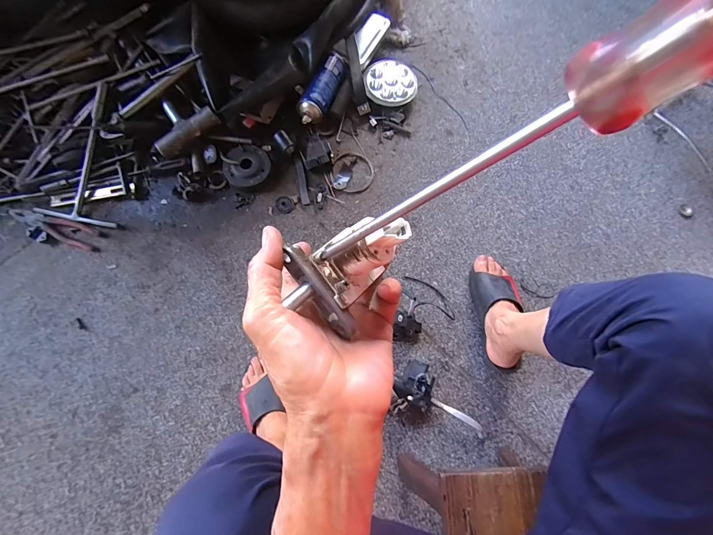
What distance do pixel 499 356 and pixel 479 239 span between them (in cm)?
27.2

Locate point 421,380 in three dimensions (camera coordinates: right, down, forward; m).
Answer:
(0.119, 0.205, 0.611)

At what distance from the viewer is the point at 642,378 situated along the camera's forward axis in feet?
0.940

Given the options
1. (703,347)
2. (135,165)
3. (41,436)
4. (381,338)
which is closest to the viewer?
(381,338)

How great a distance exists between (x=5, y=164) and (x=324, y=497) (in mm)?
998

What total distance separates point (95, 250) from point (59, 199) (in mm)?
141

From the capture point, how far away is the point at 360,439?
176 millimetres

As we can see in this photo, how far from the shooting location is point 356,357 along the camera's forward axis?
7.80 inches

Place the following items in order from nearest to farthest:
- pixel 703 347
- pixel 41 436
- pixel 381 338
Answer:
pixel 381 338, pixel 703 347, pixel 41 436

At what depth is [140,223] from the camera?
0.729 m

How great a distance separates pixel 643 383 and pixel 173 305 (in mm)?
745

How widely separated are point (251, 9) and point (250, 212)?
0.465 metres

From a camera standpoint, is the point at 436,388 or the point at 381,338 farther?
the point at 436,388

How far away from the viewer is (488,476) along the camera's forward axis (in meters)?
0.466

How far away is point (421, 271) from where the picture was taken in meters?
0.730

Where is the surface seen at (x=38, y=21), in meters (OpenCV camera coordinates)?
(-0.758, -0.586, 0.797)

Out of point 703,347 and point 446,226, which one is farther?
point 446,226

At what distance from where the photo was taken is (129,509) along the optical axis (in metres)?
0.589

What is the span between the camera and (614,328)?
31.4cm

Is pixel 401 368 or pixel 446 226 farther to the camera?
pixel 446 226

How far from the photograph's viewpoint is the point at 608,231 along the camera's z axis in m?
0.793

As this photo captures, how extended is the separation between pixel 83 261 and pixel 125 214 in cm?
12.7

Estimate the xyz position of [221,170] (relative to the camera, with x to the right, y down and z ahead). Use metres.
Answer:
(-0.300, -0.216, 0.746)
